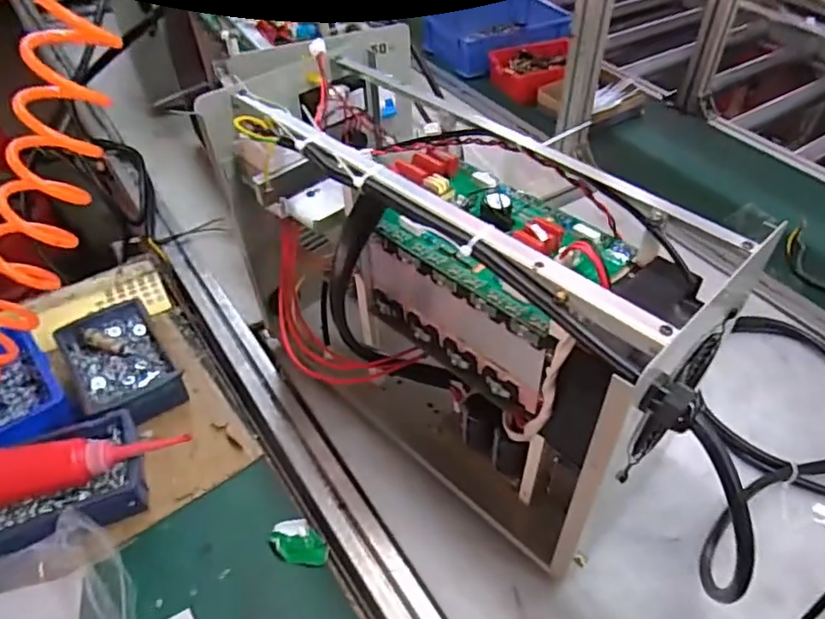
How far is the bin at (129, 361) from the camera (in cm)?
63.7
